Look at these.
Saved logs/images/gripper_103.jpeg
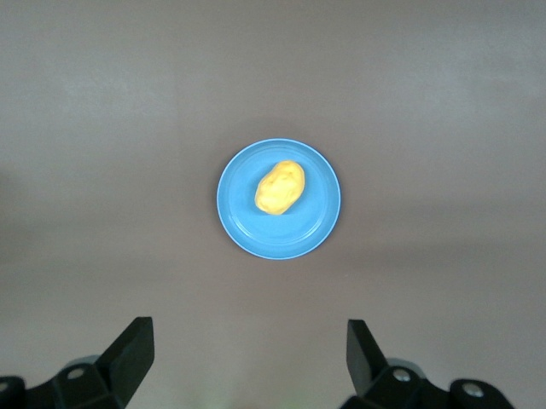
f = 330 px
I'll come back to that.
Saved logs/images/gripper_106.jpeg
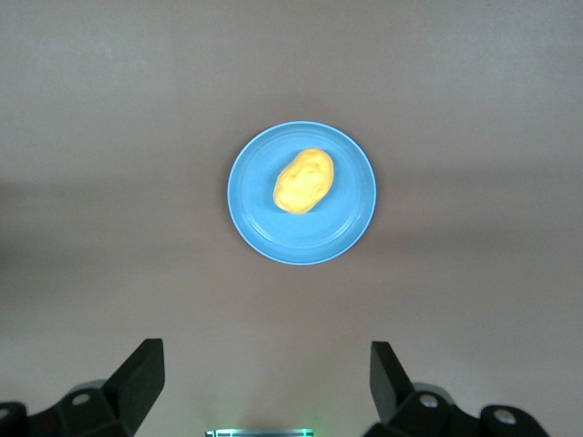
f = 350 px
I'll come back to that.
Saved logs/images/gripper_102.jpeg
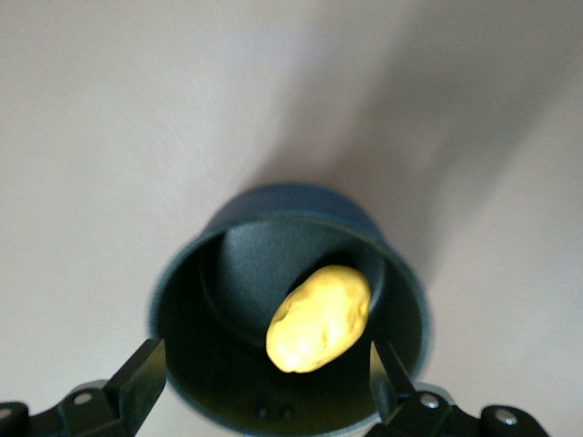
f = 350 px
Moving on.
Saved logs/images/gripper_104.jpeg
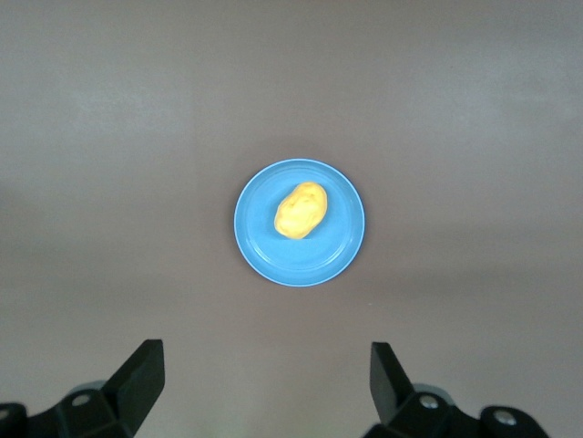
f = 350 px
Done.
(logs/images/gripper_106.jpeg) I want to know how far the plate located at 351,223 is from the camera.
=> 501 mm.
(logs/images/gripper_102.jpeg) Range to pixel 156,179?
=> I'd estimate 264 mm.
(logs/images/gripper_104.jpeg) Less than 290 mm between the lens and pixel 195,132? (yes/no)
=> no
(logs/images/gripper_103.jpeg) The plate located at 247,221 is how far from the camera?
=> Looks like 561 mm.
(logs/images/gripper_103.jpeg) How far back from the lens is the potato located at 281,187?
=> Close to 503 mm.
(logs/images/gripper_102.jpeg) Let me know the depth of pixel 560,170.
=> About 250 mm.
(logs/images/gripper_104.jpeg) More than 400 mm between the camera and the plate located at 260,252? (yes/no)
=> yes
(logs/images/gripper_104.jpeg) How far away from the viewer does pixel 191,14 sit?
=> Close to 510 mm.
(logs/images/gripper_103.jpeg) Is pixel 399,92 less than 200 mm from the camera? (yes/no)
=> no
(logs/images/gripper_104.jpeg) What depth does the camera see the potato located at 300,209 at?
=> About 510 mm from the camera.
